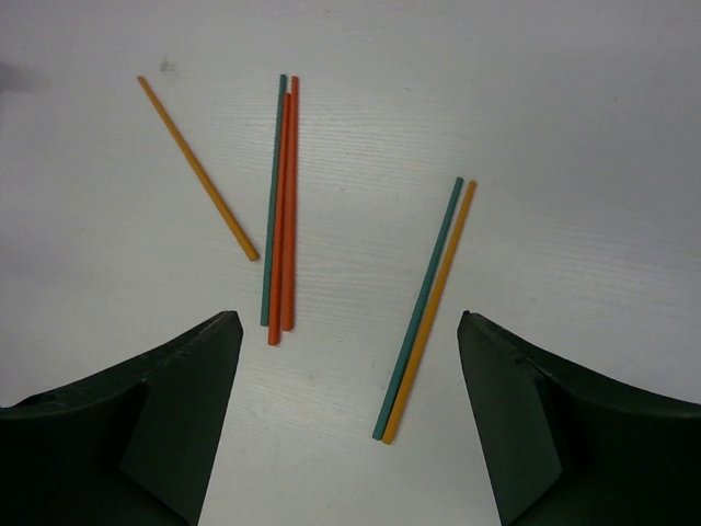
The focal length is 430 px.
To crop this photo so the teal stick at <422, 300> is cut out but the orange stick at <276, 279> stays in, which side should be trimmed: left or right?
right
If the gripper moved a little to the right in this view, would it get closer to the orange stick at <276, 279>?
no
